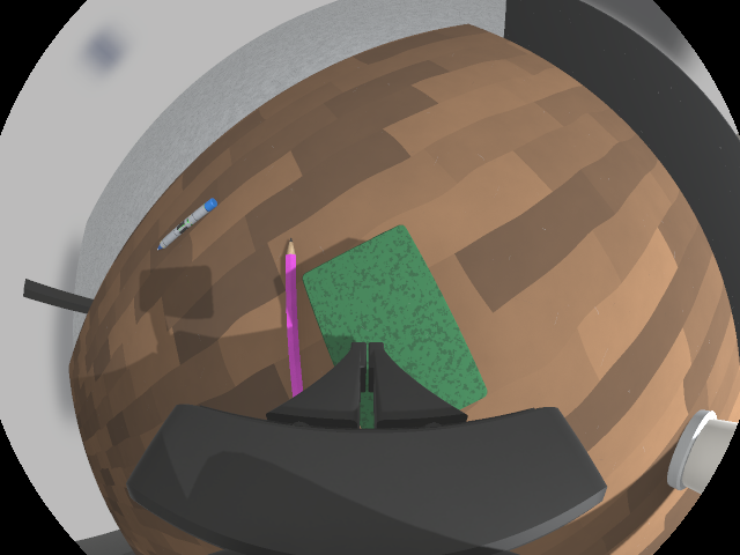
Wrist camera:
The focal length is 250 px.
Prompt: Camera-to-marker at 187,223 range?
A: 22.9 centimetres B: 15.3 centimetres C: 34.3 centimetres D: 10.2 centimetres
Response: A

Prompt: Check whether the distance from the camera to the pencil at 293,320 is below 30 centimetres.
A: Yes B: No
Response: A

Prompt: Looking from the camera, how much further away is point 519,176 than point 562,315?
A: 5.1 centimetres B: 1.1 centimetres C: 1.8 centimetres D: 3.1 centimetres
Response: D

Prompt: Is point 486,365 further away from the camera than point 194,199?
A: Yes B: No
Response: B

Prompt: Depth to the sponge at 394,315, please.
A: 12.2 centimetres B: 7.8 centimetres C: 19.2 centimetres
Response: A

Prompt: For this image, is point 513,298 less than 10 centimetres away from the camera?
A: No B: Yes
Response: A

Prompt: How far is it from the pencil at 293,320 over to the marker at 187,223?
A: 19.4 centimetres B: 10.4 centimetres
Response: A

Prompt: Depth to point 295,275, please.
A: 26.3 centimetres B: 12.1 centimetres C: 17.9 centimetres D: 38.7 centimetres
Response: C

